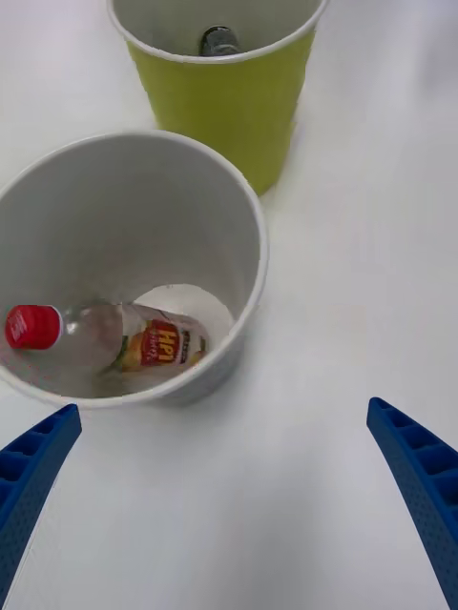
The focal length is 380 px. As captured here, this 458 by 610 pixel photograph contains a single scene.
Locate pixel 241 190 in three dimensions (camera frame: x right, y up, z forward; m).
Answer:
(0.010, 0.081, 0.260)

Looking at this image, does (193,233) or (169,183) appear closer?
(169,183)

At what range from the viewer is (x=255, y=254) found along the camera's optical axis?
0.861 ft

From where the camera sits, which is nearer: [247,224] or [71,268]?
[247,224]

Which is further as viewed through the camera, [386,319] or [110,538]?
[386,319]

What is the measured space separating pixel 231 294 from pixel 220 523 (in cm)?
24.1

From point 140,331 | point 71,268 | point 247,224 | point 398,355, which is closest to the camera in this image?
point 247,224

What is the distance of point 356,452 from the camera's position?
40.1 centimetres

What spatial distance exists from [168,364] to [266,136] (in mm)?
277

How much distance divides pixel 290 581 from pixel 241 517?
0.241 ft

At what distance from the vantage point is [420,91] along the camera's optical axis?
0.58m

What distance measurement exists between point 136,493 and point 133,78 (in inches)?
24.45

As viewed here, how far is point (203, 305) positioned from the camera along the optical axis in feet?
1.51

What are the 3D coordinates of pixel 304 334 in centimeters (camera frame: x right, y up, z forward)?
(9.3, -3.3, 45.2)

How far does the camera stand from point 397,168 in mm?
529

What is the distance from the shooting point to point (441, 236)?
0.49 metres

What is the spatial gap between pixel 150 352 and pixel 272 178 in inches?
12.58

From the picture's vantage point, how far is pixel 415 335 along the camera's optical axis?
44.2 centimetres

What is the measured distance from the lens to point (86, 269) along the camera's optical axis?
37.5 cm

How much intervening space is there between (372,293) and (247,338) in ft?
0.54

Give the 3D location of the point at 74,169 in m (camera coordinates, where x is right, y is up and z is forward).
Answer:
(-0.120, 0.109, 0.293)

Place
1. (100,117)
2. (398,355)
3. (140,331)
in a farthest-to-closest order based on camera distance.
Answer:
(100,117) > (398,355) > (140,331)

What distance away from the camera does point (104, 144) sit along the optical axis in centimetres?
28.5
